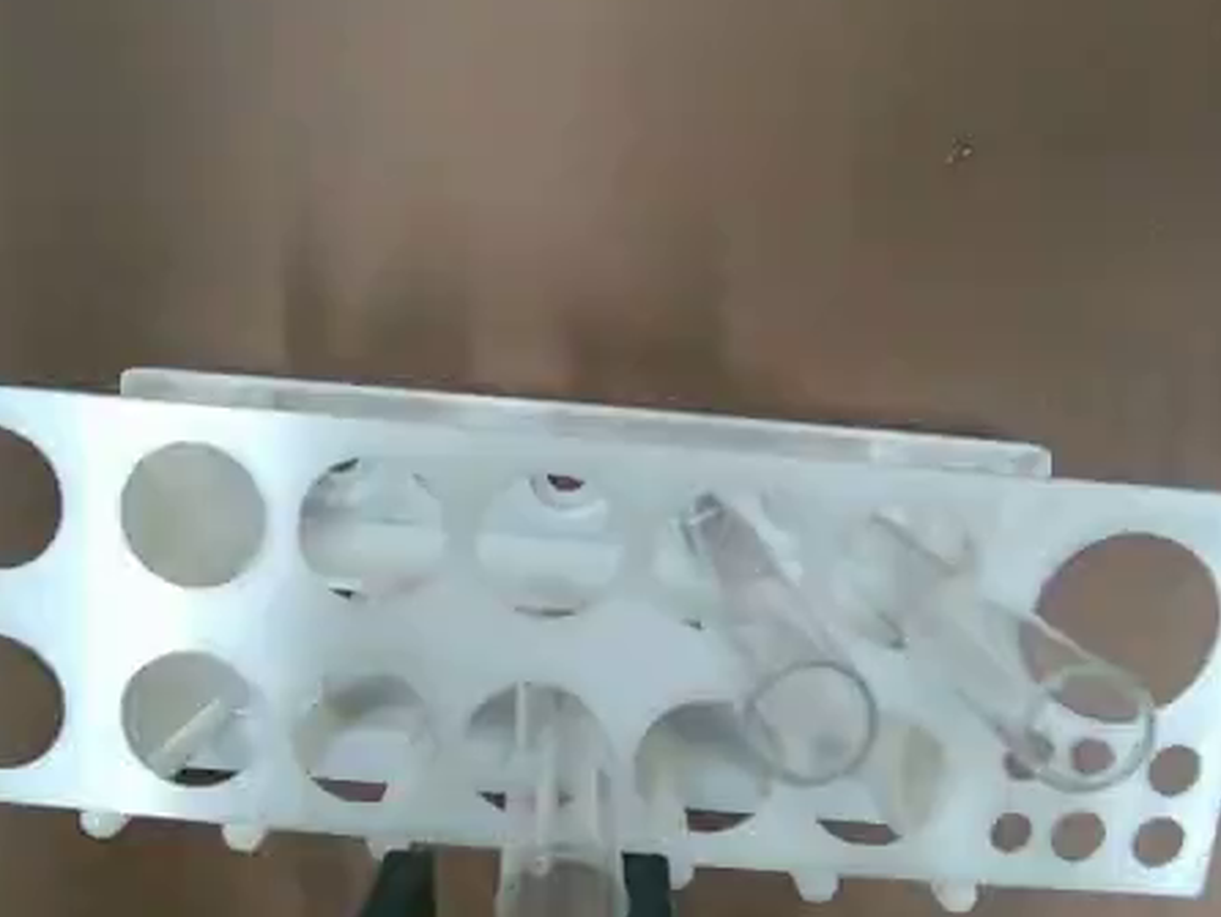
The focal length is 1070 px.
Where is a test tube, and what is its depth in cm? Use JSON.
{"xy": [559, 893], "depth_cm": 14.0}
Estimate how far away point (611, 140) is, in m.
0.245
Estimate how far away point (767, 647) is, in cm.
15.3
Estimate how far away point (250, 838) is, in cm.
20.1
